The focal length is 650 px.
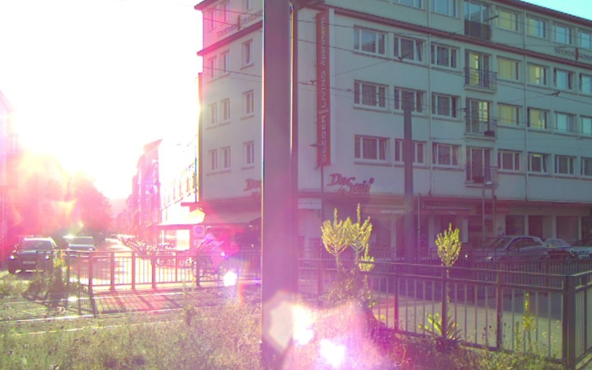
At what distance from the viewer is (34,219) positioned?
7326 centimetres

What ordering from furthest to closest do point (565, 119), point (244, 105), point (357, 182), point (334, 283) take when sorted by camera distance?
point (565, 119) > point (244, 105) > point (357, 182) > point (334, 283)

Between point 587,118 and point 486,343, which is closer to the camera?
point 486,343

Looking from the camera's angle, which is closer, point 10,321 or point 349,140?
point 10,321

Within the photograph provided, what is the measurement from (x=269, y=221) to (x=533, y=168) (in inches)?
1681

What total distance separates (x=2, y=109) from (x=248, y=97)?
26.4m

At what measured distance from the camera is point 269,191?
5.71 metres

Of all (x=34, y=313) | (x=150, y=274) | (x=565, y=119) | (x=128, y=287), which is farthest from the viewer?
(x=565, y=119)

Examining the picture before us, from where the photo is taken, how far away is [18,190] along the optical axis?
60.3 meters

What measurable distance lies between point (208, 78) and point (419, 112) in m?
12.9

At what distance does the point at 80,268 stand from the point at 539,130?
3736 centimetres

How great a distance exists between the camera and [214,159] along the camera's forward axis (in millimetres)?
39797

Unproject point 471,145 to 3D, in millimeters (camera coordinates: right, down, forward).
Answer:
(10536, -2290, 42520)

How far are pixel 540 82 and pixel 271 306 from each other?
44609 millimetres

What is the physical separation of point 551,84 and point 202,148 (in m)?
24.0

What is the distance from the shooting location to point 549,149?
46772 millimetres

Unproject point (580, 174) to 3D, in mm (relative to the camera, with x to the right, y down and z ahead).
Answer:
(19419, -650, 49019)

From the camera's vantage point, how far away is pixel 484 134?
42.5m

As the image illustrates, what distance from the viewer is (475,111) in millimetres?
42505

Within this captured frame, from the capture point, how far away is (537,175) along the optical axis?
45864 millimetres

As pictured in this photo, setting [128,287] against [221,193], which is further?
[221,193]

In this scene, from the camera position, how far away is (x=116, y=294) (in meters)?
13.4

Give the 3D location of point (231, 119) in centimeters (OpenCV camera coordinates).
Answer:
(-396, -371, 3847)
